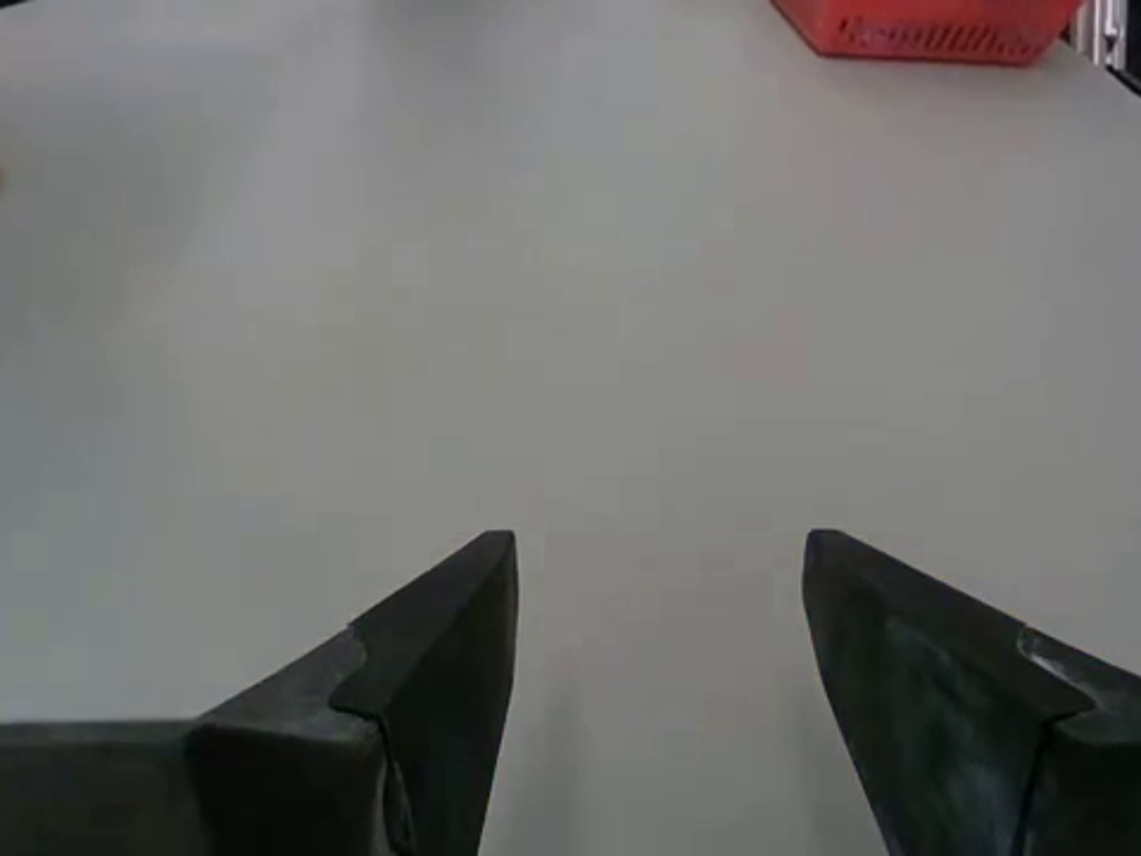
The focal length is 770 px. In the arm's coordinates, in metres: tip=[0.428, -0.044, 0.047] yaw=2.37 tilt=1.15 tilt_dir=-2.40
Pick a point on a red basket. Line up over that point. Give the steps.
Red basket: pixel (885, 34)
Where the gripper would land: (613, 729)
Offset right in the picture ≈ 0.137 m
Offset up in the picture ≈ 0.337 m
Picture right, in the arm's axes = (cos(yaw), sin(yaw)) = (cos(2.37), sin(2.37)) = (-0.717, 0.697)
Picture up, in the arm's axes = (-sin(yaw), cos(yaw)) = (-0.697, -0.717)
Move = offset right × picture right + offset up × picture up = 0.137 × (-0.717, 0.697) + 0.337 × (-0.697, -0.717) = (-0.333, -0.146) m
Target = tip + move = (0.428, -0.044) + (-0.333, -0.146) = (0.095, -0.190) m
Distance to move = √((-0.333)² + (-0.146)²) = 0.364 m
Lined up to begin with (within 0.02 m)? 0.364 ≥ 0.02, so no
